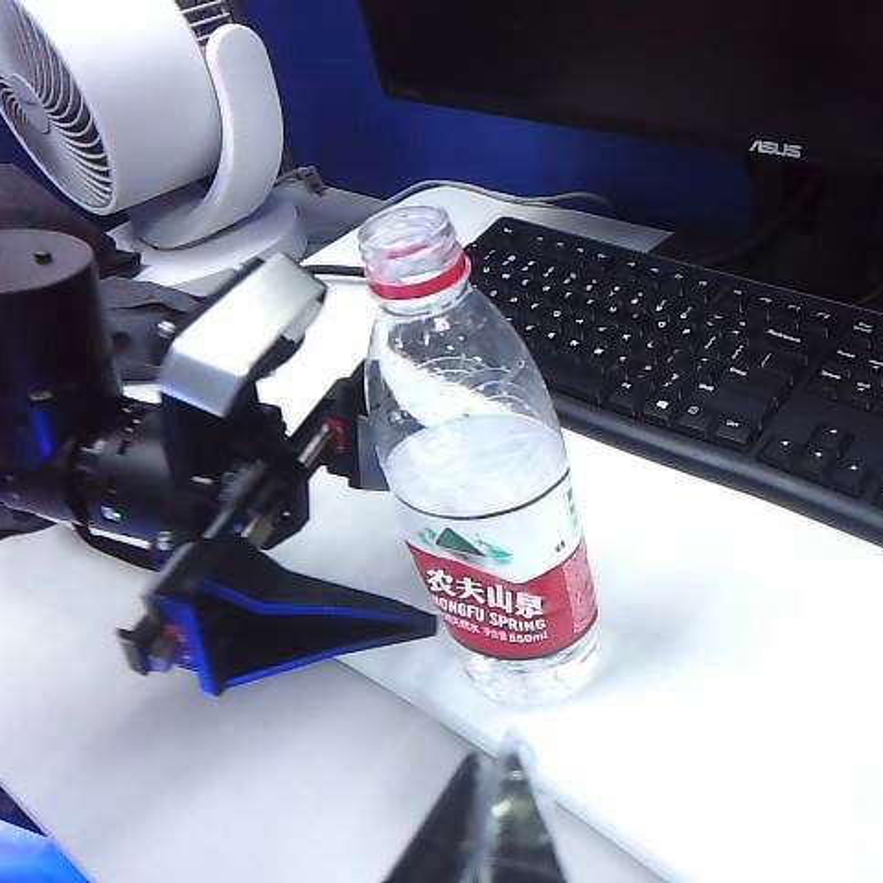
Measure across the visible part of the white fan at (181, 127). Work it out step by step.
Actual size ≈ 21.6 cm
Edge pixels: (32, 155), (280, 110)
Apparent size = √((280 - 32)² + (155 - 110)²) = 252 px
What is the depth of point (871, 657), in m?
0.38
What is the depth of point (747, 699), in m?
0.37
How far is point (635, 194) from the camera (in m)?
0.71
